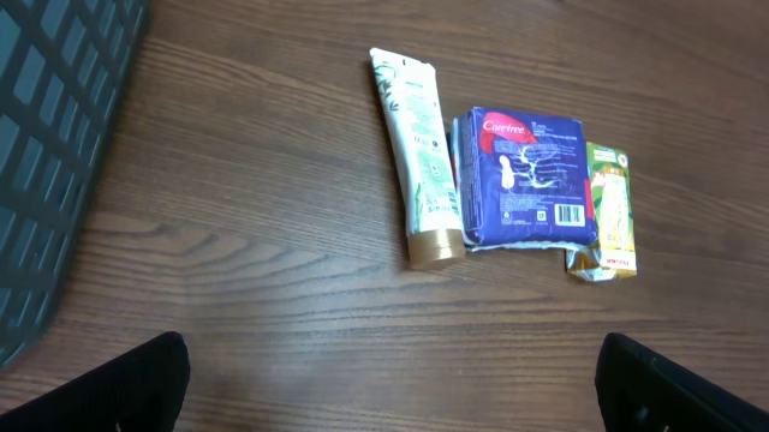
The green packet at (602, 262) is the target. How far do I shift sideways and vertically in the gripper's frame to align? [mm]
Right 205 mm; down 128 mm
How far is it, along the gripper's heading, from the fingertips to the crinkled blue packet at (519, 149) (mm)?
Roughly 269 mm
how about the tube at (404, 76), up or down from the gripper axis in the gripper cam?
Up
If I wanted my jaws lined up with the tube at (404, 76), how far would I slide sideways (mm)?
Right 17 mm
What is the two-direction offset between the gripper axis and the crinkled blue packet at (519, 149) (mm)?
Right 119 mm; down 27 mm
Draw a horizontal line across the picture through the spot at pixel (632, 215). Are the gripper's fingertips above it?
No
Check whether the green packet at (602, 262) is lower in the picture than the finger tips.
No
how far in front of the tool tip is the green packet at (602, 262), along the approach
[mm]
Roughly 241 mm
